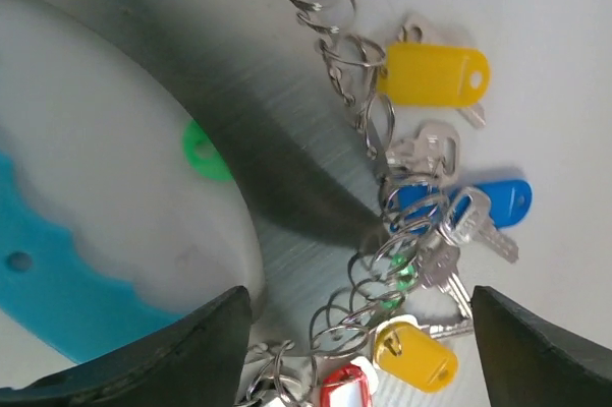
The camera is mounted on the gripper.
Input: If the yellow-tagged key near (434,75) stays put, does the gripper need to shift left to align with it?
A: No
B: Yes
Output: A
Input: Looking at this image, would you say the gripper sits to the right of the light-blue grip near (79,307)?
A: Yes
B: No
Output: A
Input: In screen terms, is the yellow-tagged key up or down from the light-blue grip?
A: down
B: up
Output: B
